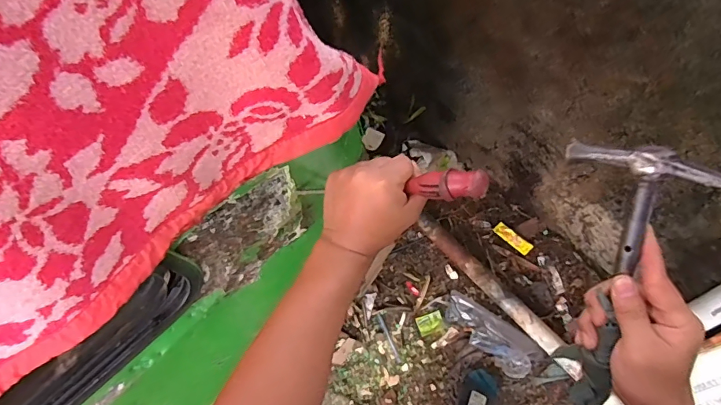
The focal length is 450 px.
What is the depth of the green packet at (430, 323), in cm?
141.9
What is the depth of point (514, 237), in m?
1.434
